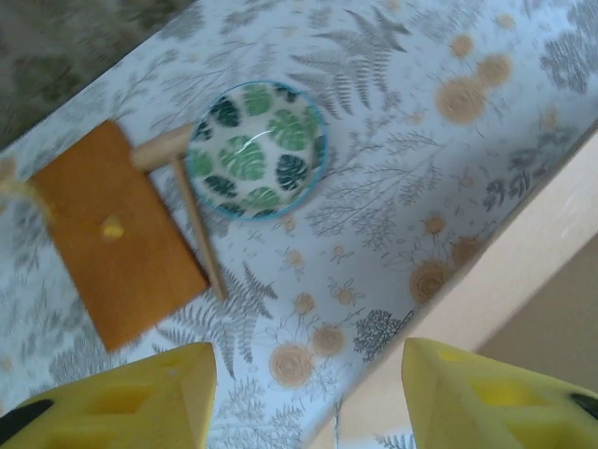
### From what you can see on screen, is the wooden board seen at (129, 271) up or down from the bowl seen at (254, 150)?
down

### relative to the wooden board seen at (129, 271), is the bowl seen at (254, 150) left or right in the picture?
right

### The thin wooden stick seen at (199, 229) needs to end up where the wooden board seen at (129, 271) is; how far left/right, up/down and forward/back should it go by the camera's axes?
7.0 cm to the left; 4.1 cm down; 0.2 cm forward

